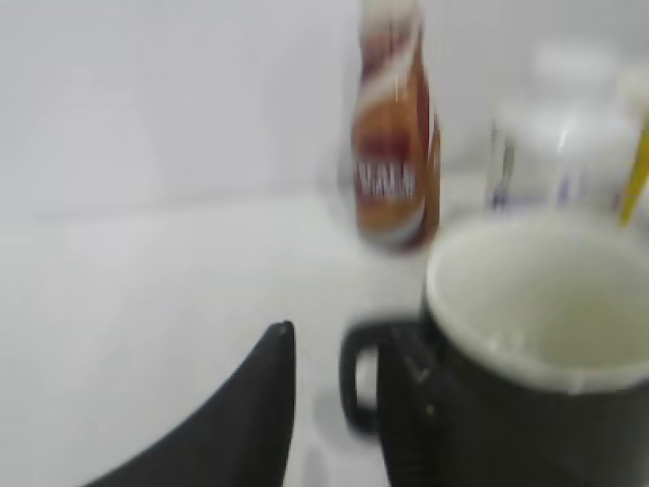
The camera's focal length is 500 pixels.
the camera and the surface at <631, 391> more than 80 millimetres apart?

yes

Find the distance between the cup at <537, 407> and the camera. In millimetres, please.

140 millimetres

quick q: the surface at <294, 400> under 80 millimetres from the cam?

no

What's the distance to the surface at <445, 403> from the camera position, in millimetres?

82 millimetres

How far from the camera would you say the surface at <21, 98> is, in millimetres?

353 millimetres

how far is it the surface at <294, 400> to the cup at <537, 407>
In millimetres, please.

72 millimetres

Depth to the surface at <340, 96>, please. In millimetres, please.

368 millimetres

